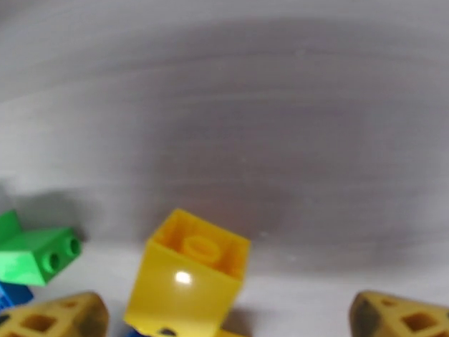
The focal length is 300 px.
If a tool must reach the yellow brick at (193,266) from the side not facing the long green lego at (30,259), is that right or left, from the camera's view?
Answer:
Right
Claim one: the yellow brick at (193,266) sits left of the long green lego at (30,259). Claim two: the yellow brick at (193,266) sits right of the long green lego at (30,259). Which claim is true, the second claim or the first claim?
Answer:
The second claim
